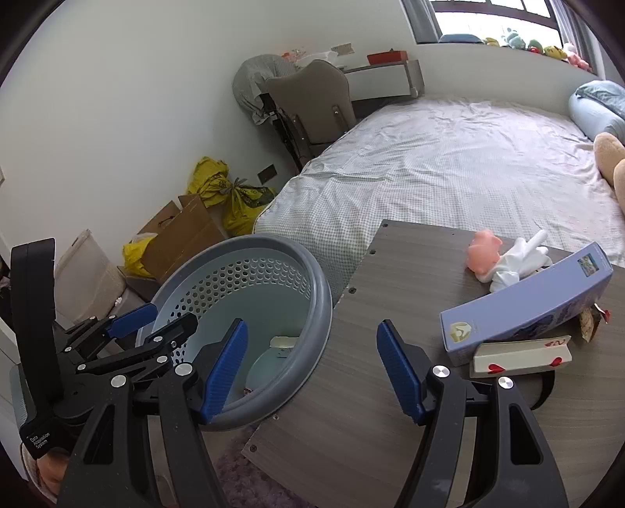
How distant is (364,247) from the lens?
430mm

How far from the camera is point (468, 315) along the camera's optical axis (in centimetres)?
13.5

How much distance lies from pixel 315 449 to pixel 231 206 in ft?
4.390

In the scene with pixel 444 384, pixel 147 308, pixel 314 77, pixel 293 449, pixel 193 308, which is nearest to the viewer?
pixel 444 384

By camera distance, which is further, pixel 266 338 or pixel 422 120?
pixel 422 120

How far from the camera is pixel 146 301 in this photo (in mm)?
943

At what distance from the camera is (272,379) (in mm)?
175

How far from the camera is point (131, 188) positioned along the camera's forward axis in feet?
3.020

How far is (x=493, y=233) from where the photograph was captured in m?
0.332

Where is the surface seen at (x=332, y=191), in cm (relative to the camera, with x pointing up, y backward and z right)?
(17.5, -58.3, 4.8)

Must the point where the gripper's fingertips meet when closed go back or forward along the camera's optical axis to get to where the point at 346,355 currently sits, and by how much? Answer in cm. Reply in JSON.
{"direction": "forward", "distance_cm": 7.0}

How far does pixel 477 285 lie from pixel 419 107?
119.7 cm

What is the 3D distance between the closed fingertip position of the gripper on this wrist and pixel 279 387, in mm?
82

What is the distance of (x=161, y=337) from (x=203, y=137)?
140.2cm

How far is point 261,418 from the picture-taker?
6.64 inches

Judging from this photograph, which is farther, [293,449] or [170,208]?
[170,208]

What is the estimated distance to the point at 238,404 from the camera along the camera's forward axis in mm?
163

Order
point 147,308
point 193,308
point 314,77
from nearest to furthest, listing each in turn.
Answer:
point 147,308, point 193,308, point 314,77

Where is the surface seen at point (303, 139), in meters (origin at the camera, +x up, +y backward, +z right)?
(0.718, -1.286, -0.054)

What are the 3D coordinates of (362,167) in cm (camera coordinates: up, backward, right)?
(26.9, -63.6, 14.1)

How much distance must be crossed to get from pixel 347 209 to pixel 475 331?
0.416 m

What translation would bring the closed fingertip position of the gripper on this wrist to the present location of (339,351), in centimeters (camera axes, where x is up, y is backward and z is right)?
(-4.4, -7.4, 2.2)

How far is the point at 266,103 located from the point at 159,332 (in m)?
1.458

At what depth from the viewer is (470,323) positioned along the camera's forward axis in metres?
0.131

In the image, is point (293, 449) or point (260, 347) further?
point (260, 347)

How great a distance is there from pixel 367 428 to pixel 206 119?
154.9 centimetres

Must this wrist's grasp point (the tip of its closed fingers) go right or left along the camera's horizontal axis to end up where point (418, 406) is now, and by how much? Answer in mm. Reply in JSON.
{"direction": "right", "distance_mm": 34}
